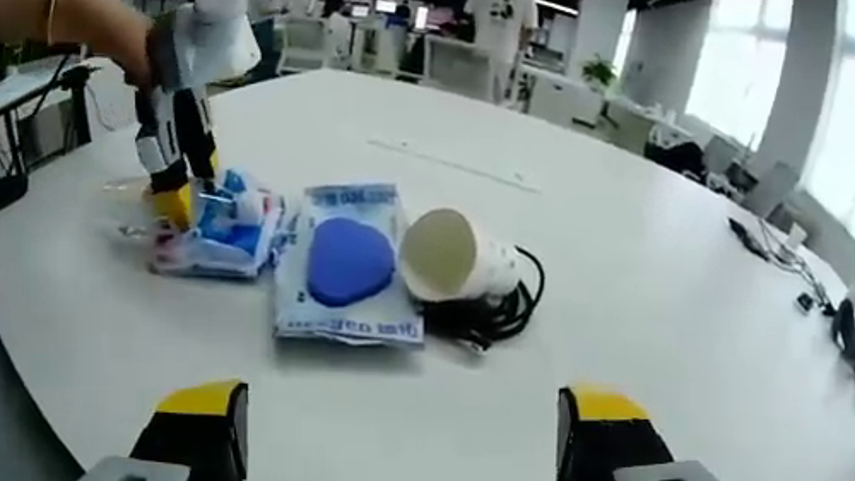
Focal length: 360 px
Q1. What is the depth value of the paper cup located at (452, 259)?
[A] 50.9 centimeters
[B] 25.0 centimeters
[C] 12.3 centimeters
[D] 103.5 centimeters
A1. B

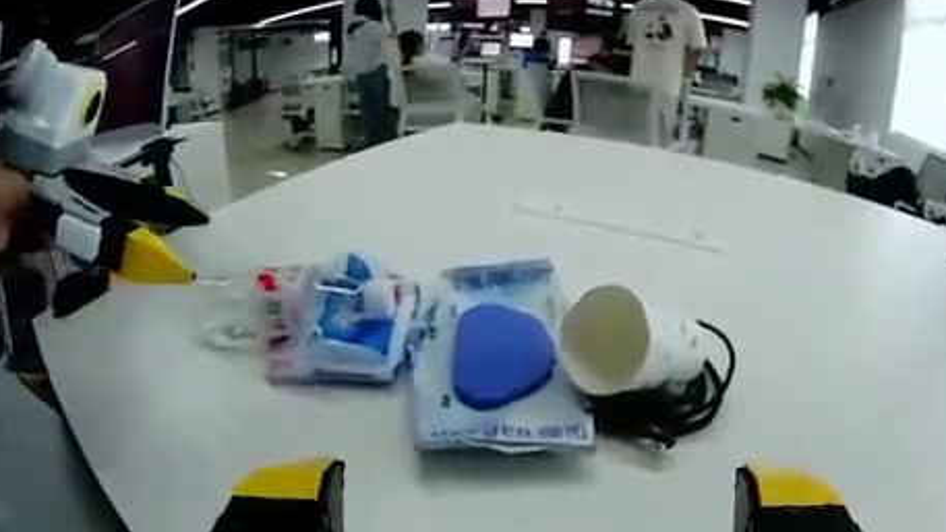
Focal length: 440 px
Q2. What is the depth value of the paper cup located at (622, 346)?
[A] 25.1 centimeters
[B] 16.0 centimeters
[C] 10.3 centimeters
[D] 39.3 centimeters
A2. A

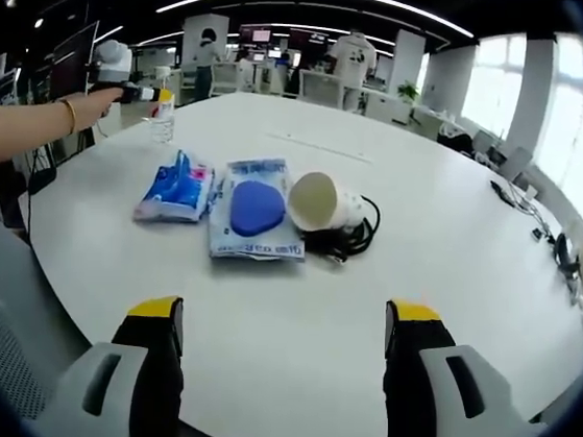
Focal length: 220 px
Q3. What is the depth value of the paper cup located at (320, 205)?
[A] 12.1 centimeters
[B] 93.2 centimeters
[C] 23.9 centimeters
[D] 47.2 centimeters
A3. C

